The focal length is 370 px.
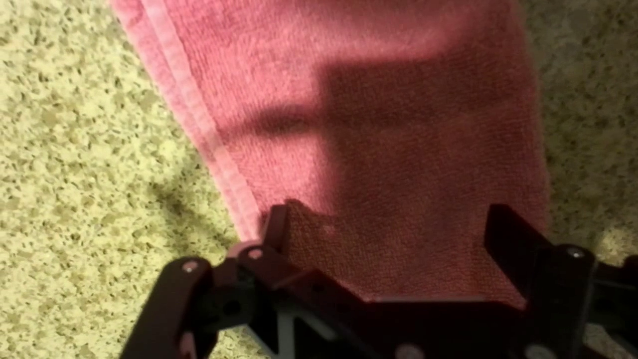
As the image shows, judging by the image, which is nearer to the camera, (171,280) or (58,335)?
(171,280)

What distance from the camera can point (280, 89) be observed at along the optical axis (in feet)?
0.525

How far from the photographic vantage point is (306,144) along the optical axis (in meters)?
0.167

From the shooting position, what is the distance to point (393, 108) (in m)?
0.162

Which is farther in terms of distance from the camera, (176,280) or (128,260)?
(128,260)

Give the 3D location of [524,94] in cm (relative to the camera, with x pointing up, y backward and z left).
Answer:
(3.7, -16.0, -8.9)

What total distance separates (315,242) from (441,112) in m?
0.084

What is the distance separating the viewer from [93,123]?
17.0 cm

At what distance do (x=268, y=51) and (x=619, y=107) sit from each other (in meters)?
0.159

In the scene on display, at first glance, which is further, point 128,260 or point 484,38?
point 128,260

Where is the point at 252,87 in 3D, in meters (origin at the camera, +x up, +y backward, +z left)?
(0.041, -0.159, 0.030)

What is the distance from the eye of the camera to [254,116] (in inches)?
6.42

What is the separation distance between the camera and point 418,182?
0.170m

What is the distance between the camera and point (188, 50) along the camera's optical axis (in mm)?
154

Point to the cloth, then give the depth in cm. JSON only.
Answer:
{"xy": [239, 65], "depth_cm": 15.7}

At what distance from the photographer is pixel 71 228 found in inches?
7.38

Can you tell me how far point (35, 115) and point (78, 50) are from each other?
0.126ft

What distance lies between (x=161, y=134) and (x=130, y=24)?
0.048 meters
